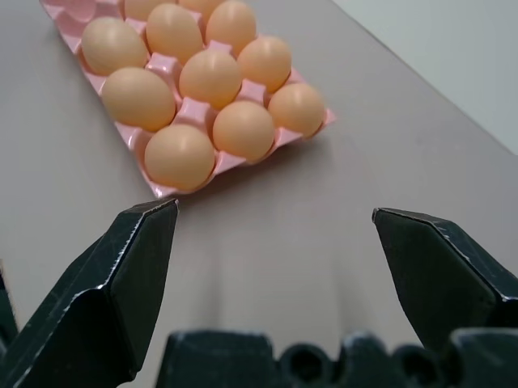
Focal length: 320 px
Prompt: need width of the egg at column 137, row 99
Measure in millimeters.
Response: 44 mm

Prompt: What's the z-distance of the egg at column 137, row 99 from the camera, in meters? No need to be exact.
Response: 0.19 m

